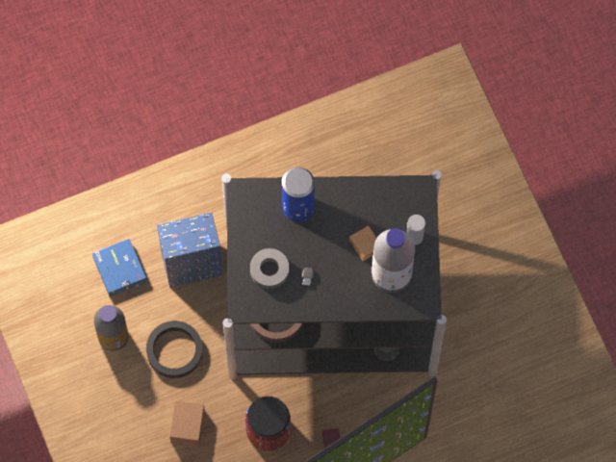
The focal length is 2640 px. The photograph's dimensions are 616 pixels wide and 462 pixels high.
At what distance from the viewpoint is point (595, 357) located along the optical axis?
470.5 centimetres

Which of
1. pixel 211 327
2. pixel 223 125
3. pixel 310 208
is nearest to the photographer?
pixel 310 208

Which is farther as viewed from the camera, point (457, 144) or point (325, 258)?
point (457, 144)

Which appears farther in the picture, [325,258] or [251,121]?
[251,121]

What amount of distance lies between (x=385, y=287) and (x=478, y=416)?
1.358 ft

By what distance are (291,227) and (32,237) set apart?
1.904 feet

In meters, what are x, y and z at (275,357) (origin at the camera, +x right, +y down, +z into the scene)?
(-0.057, 0.225, 4.694)

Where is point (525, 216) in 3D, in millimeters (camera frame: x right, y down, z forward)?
(394, -27, 4788)

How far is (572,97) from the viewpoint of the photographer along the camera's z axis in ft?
18.115

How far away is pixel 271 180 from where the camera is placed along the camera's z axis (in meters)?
4.461

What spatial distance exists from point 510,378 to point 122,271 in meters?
0.718

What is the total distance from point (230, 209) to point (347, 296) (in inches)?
9.85

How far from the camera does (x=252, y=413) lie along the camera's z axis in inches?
179.81

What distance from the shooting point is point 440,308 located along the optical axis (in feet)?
14.404

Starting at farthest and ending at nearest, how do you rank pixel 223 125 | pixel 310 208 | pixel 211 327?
1. pixel 223 125
2. pixel 211 327
3. pixel 310 208

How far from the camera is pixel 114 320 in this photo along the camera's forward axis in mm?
4582

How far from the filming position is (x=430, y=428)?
4663 mm

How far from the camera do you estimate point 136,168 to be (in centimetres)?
547.0

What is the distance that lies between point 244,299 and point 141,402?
1.277ft

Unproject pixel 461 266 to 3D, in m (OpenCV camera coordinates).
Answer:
(0.277, 0.063, 4.758)

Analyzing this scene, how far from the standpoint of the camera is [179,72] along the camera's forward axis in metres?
5.538

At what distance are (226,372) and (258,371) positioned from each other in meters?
0.057
